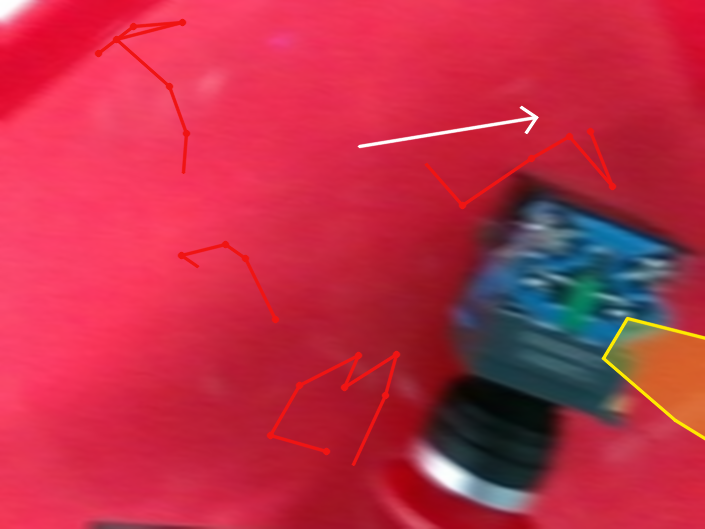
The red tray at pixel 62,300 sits 22.5 cm from the camera.
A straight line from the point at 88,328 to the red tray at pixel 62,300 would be 0.9 cm long.
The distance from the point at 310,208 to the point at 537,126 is 5.2 cm.
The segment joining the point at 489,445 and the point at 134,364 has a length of 8.5 cm.
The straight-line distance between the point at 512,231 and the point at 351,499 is 8.6 cm.
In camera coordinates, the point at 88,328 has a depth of 22.7 cm.
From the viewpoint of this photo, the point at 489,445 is 20.5 cm away.
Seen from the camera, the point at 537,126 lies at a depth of 22.0 cm.
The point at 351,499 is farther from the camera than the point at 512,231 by 4.6 cm.
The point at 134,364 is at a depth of 23.1 cm.
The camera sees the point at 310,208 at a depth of 22.2 cm.
